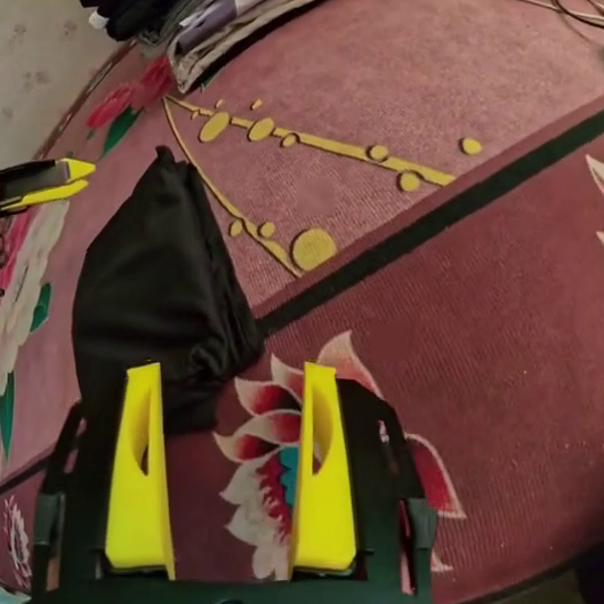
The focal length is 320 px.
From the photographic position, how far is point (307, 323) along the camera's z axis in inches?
10.61

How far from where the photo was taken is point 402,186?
0.909 feet

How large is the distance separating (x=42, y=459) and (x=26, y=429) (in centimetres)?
15.6

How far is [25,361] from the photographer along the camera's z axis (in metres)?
0.551

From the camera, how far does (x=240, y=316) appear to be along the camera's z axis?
0.289 meters

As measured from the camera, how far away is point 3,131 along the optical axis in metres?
1.383

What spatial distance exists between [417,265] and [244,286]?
16.0 centimetres

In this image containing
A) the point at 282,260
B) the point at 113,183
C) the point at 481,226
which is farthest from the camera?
the point at 113,183

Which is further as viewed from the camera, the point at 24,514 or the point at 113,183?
the point at 113,183

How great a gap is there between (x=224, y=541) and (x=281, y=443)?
0.109 meters

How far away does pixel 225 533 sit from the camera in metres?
0.225

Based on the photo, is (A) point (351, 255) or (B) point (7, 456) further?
(B) point (7, 456)

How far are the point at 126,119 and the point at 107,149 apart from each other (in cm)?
11.2

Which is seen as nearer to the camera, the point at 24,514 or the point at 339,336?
the point at 339,336

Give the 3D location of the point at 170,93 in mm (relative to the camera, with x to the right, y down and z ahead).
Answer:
(-280, -524, 660)

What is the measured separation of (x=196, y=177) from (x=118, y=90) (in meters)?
1.070

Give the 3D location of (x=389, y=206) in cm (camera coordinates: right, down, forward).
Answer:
(7.8, -8.4, 27.6)

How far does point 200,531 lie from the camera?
234 millimetres

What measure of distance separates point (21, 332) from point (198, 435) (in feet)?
2.379

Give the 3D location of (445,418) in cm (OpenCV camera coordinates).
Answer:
(10.0, 7.2, 19.9)

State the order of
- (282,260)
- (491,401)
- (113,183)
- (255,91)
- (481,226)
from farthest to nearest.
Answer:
(113,183) → (255,91) → (282,260) → (481,226) → (491,401)

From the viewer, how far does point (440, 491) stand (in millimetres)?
180

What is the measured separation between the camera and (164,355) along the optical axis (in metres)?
0.299
